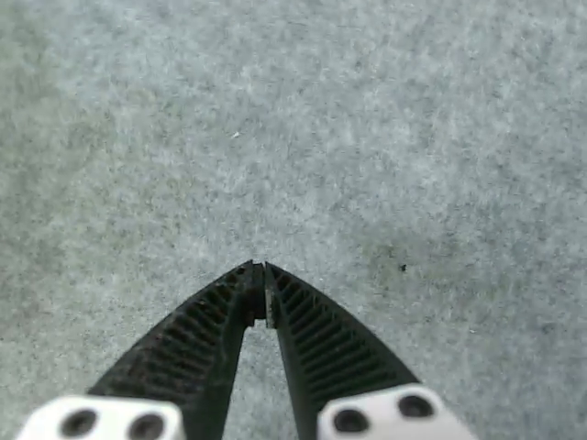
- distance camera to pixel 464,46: 20 centimetres.
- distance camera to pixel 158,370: 9 centimetres.
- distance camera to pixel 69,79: 20 centimetres.
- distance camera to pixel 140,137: 20 centimetres.
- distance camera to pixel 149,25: 20 centimetres.
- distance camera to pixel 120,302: 20 centimetres.
